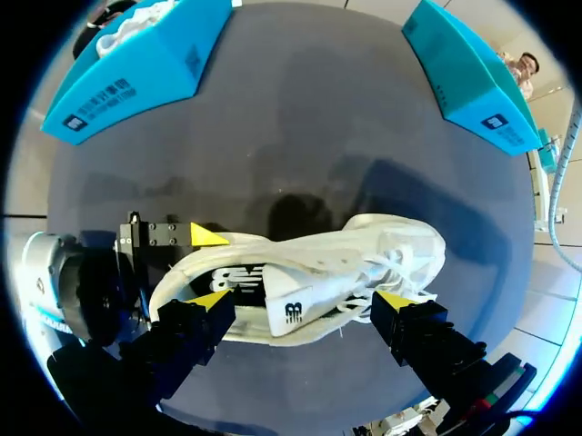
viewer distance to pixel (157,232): 13 centimetres
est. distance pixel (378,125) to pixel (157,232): 28 centimetres
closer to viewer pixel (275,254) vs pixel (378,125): Pixel (275,254)
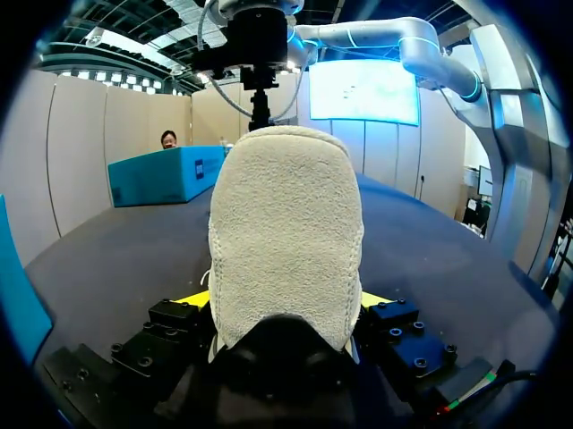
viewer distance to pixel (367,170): 207 centimetres
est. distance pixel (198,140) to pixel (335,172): 292 centimetres
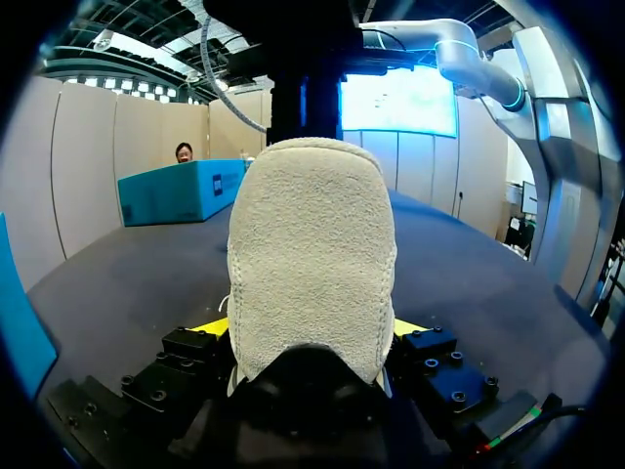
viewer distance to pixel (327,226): 7 centimetres
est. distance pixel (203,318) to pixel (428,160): 238 centimetres
